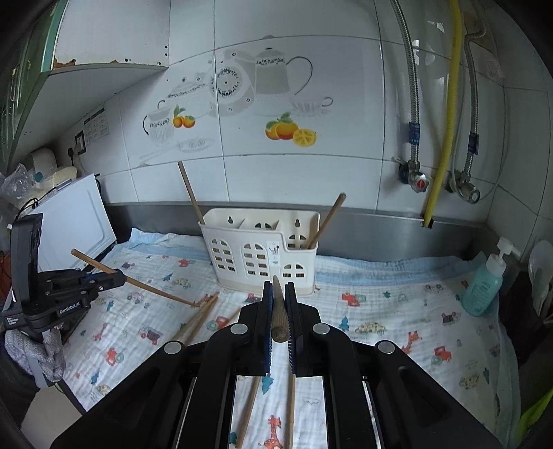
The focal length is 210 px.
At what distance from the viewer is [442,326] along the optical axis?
0.865 feet

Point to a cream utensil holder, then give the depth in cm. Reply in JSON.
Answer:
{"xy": [263, 257], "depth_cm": 33.7}

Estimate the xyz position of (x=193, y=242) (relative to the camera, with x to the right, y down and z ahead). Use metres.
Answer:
(-0.205, 0.020, 0.507)

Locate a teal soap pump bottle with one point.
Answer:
(484, 283)

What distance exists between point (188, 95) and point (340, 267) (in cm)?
50.4

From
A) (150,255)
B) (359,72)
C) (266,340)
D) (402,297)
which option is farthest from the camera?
(150,255)

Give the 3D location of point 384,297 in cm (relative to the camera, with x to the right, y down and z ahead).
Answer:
(20.4, 11.7, 35.1)

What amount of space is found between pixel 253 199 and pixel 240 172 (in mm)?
67

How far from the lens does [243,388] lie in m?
0.231

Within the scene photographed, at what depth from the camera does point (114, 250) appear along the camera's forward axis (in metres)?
0.521

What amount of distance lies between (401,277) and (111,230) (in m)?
0.825

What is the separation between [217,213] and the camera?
1.250 feet

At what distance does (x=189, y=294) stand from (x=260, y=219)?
0.206 metres

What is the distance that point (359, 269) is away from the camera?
0.426 metres

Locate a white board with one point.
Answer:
[74, 221]

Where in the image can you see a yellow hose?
[451, 115]

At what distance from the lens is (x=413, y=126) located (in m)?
0.276

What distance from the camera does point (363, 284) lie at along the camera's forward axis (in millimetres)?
384

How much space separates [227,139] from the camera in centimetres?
40.8

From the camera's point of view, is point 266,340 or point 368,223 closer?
point 266,340

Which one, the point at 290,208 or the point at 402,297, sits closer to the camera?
the point at 402,297
